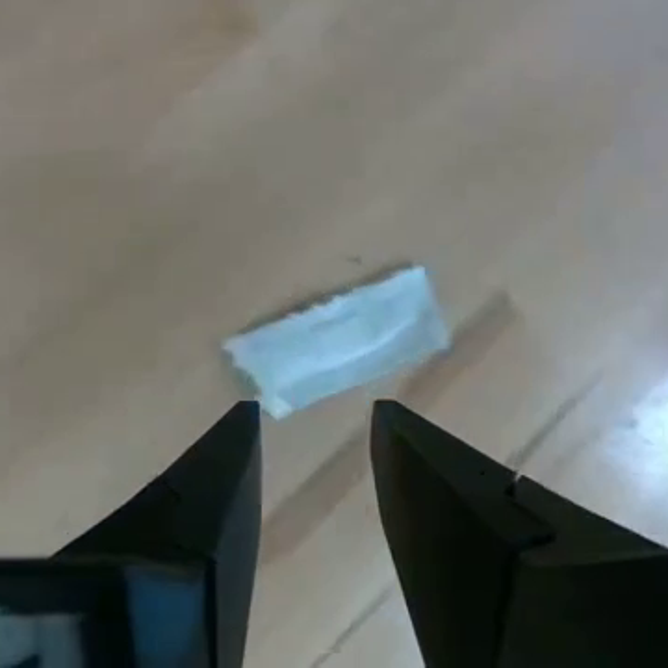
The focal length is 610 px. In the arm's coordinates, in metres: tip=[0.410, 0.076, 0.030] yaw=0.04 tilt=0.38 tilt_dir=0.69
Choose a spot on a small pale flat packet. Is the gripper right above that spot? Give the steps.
Small pale flat packet: at (336, 338)
Spot straight below the gripper: (269, 387)
Gap right in the image ≈ 0.017 m
Gap up in the image ≈ 0.011 m
Image right, in the arm's axes = (cos(yaw), sin(yaw)) = (cos(0.04), sin(0.04)) = (0.999, 0.040)
Image up, in the arm's axes = (-sin(yaw), cos(yaw)) = (-0.040, 0.999)
Move = gap right · image right + gap up · image up = 0.017 · (0.999, 0.040) + 0.011 · (-0.040, 0.999) = (0.017, 0.012) m
New position = tip + move = (0.410, 0.076) + (0.017, 0.012) = (0.427, 0.088) m
Distance to move = √(0.017² + 0.012²) = 0.021 m
Lined up (within 0.02 m)? 0.021 ≥ 0.02, so no
